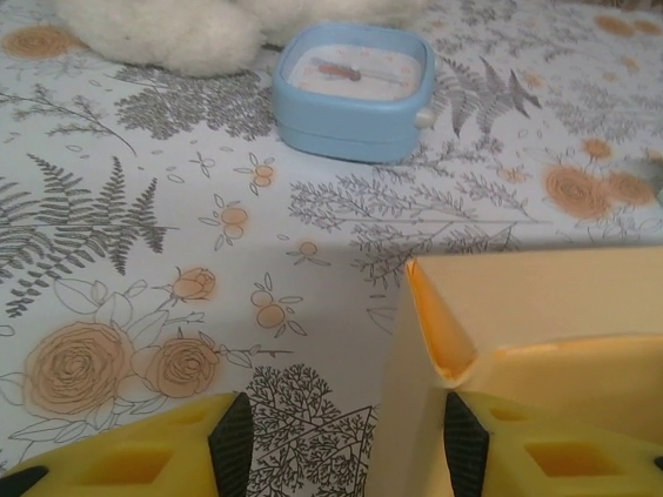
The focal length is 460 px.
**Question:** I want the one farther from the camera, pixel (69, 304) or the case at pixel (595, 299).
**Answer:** Pixel (69, 304).

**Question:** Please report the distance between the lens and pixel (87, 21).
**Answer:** 264 mm.

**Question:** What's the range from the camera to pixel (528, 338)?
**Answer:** 96 mm.

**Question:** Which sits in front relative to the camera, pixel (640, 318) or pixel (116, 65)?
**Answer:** Pixel (640, 318).

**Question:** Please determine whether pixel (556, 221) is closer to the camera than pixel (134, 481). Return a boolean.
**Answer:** False

